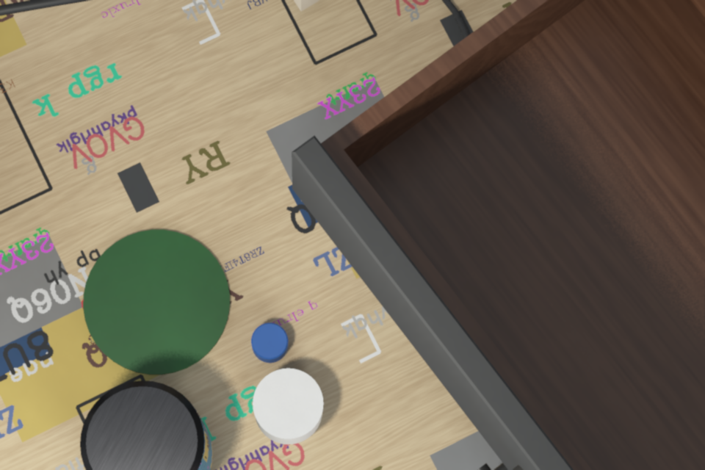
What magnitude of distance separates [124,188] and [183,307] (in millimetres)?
91

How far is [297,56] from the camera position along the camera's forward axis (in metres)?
1.243

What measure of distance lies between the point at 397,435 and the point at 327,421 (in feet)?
0.153

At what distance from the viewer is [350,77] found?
1.242 m

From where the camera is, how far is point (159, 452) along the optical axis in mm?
1080

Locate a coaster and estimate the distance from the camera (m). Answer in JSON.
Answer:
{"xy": [156, 302], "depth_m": 1.204}

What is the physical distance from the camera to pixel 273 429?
1.149 meters

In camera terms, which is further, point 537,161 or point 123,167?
point 123,167

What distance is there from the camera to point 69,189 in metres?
1.221

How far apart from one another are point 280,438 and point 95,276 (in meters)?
0.168

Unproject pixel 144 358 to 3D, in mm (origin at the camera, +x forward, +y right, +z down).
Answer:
(1197, -137, 81)

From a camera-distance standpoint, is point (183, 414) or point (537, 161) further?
point (183, 414)

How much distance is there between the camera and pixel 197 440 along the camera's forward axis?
1082mm

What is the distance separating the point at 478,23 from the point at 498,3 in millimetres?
20

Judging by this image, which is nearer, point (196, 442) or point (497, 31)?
point (497, 31)

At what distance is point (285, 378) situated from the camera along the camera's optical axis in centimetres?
115.6

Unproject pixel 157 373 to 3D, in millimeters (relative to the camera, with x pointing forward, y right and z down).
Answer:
(1195, -128, 91)

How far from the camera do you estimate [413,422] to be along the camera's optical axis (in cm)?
119.8
